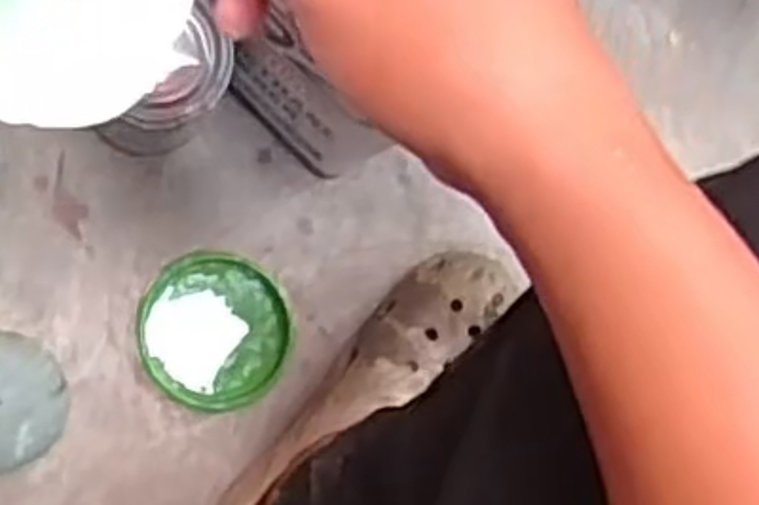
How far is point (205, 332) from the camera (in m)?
0.703
